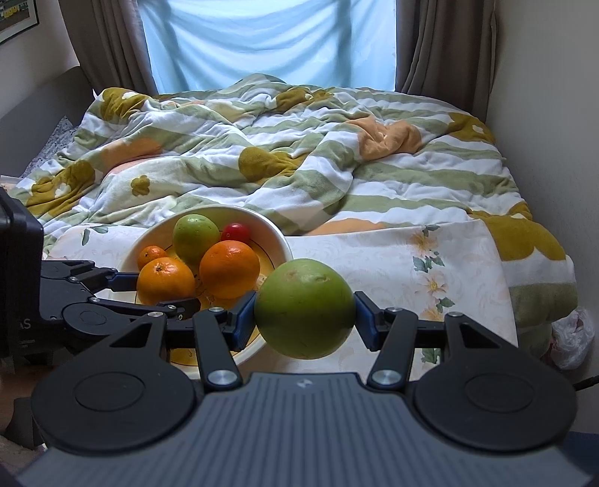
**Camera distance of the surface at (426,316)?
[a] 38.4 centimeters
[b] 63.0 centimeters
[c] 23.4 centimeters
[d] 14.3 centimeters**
c

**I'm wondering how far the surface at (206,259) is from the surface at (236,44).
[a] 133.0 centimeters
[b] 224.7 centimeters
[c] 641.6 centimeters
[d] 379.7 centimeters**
a

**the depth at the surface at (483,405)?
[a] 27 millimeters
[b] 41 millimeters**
b

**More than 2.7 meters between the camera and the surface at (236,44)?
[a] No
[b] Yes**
a

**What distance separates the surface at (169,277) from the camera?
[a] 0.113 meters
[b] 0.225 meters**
b

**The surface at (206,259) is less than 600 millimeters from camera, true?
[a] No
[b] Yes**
b

